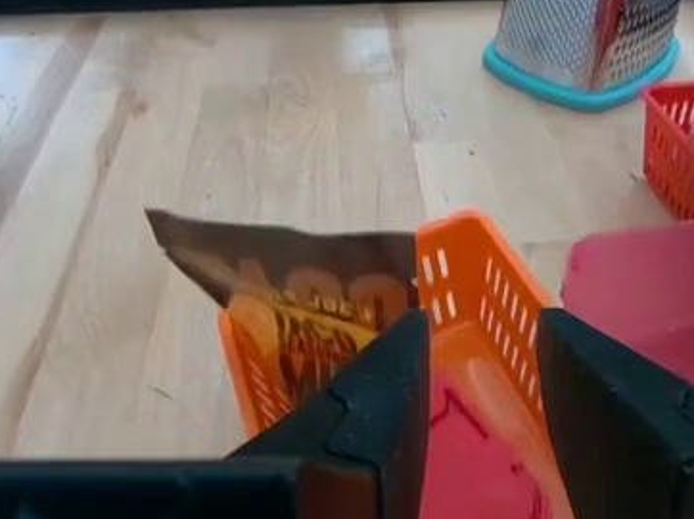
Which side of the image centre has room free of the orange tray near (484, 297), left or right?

Left.

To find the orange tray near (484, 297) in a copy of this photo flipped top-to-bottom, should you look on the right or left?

Right.

